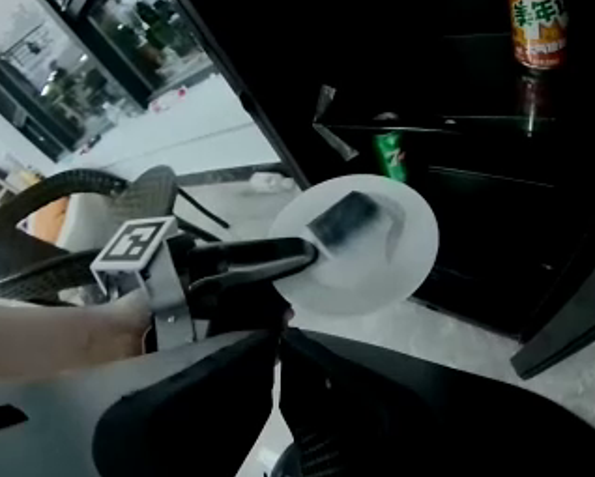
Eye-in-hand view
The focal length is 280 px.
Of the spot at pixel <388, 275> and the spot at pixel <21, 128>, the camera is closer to the spot at pixel <388, 275>.
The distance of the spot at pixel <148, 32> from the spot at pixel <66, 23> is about 45 cm.
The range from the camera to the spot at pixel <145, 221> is 25 cm.
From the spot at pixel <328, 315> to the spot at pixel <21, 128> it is 381 cm.
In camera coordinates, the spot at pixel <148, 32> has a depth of 98 cm.
